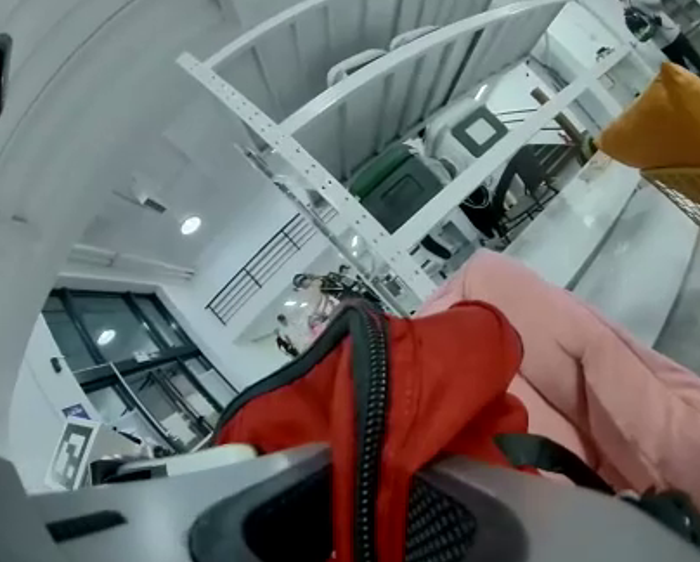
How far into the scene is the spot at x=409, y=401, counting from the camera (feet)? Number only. 0.3
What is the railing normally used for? Stopping people from falling
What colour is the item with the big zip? Red with a black zip
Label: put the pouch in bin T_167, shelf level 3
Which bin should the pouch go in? Bin T_167
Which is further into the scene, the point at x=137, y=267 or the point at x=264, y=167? point at x=137, y=267
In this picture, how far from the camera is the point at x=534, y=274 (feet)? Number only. 1.5
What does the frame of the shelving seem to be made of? It seems to be made of white painted metal.
